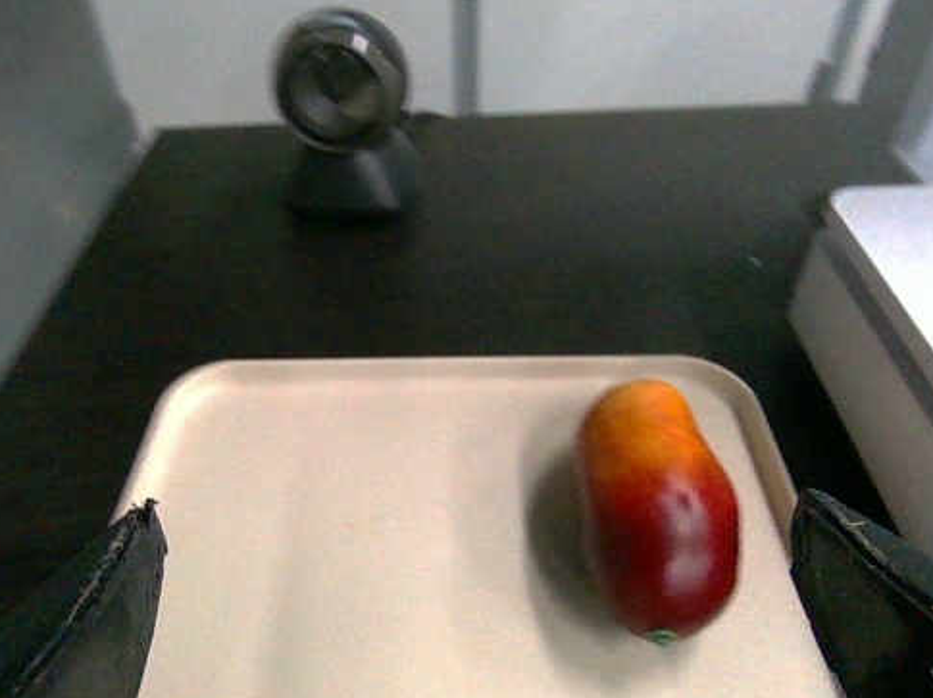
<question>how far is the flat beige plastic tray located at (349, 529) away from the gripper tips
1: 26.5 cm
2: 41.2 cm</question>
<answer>1</answer>
